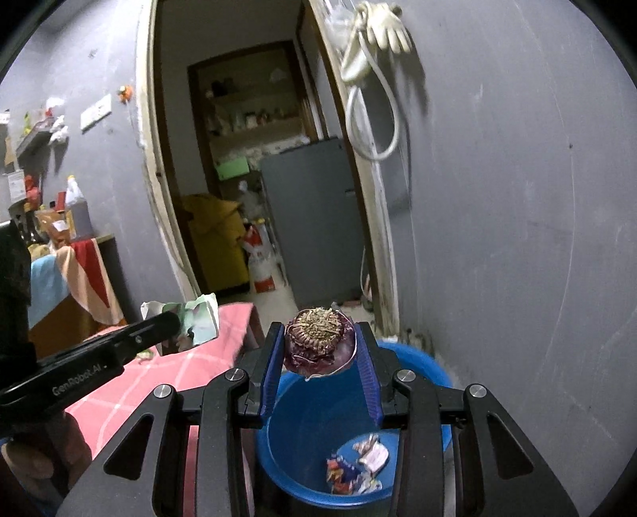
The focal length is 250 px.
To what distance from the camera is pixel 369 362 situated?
0.284ft

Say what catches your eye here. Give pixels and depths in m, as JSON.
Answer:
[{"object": "blue bucket", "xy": [303, 422], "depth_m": 0.368}]

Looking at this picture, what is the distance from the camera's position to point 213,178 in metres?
1.765

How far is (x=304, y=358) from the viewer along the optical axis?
0.108m

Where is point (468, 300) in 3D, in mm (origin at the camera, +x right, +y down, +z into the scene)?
(429, 101, 586)

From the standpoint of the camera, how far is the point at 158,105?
0.635m

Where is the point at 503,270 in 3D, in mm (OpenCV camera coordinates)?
(417, 14, 427)

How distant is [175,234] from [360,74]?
2.582ft

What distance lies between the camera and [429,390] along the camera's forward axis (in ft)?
0.216

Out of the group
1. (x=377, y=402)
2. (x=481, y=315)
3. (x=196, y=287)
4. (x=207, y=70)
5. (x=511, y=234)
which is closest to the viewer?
(x=377, y=402)

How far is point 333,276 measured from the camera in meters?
1.257

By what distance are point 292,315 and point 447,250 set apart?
3.157 feet

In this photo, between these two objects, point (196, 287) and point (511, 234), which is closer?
point (511, 234)

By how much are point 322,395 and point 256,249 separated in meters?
1.391

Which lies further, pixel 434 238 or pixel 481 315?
pixel 434 238

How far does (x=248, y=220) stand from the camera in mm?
1776

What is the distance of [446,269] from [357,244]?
59.9 centimetres

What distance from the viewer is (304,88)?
1638 millimetres
